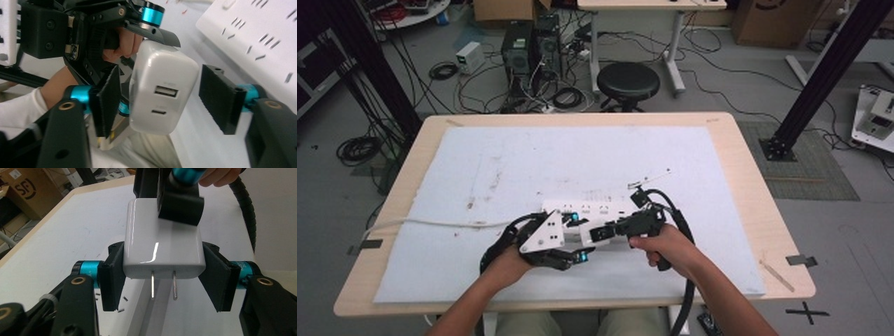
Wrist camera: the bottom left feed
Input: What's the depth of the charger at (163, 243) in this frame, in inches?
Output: 3.6
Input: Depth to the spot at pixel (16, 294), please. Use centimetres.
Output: 27.4
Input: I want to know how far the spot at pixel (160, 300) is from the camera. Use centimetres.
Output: 19.3
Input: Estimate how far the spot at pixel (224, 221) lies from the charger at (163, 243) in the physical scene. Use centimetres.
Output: 20.5
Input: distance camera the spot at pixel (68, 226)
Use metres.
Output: 0.393
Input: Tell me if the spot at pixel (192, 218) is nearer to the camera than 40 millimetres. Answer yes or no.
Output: no
